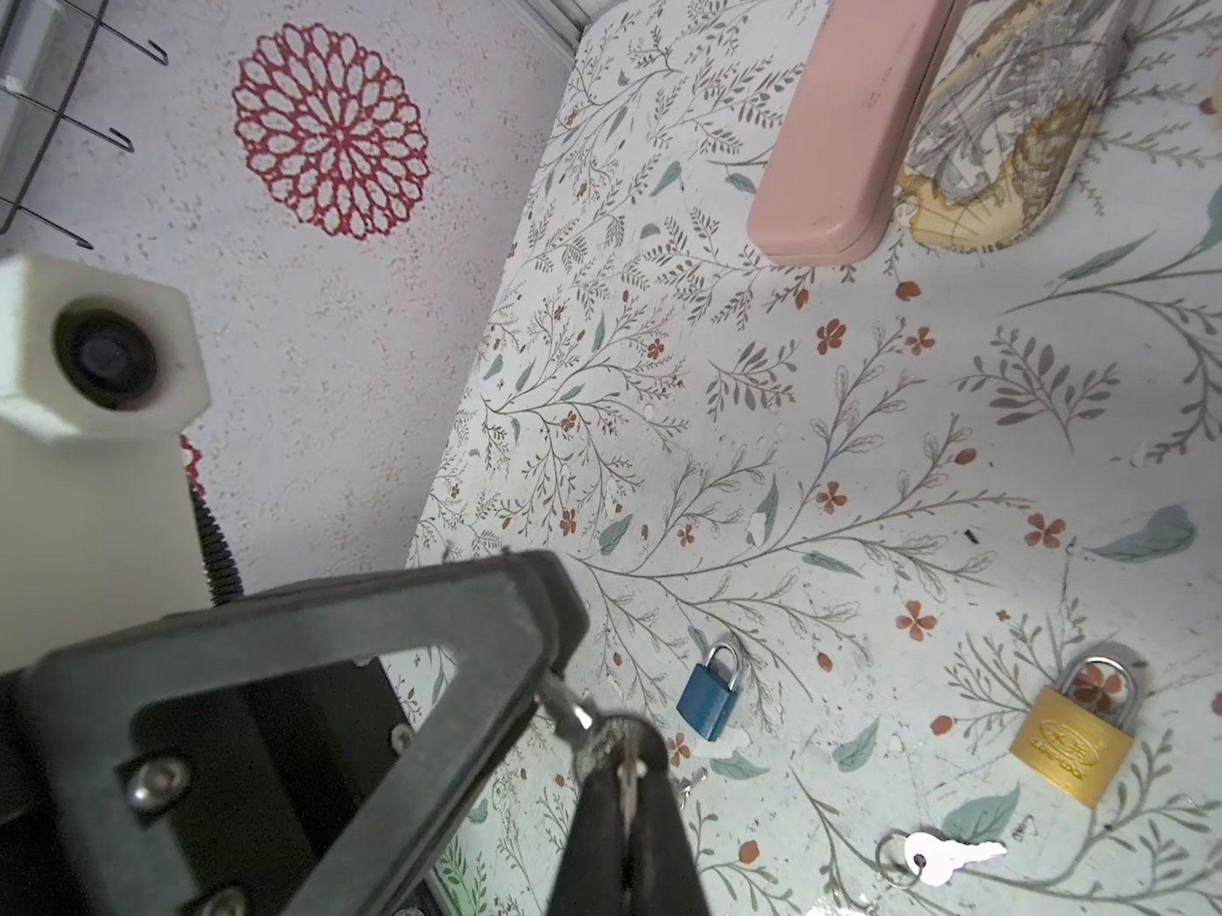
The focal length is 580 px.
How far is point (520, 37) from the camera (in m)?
0.648
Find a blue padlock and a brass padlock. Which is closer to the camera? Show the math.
Blue padlock: pixel (713, 689), depth ≈ 27.8 cm
Brass padlock: pixel (1072, 743), depth ≈ 18.1 cm
Depths: 18.1 < 27.8
Closer to the camera: brass padlock
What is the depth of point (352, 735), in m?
0.116
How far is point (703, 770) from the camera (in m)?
0.282
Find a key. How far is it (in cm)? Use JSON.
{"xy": [939, 855], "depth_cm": 20.6}
